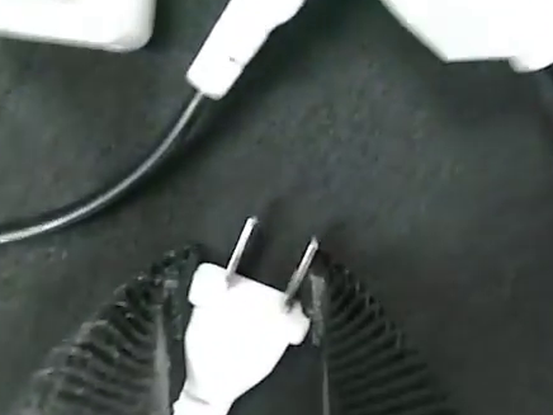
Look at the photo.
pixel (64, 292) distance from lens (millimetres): 118
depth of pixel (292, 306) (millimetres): 117
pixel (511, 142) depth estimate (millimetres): 117
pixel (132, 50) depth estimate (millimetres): 109
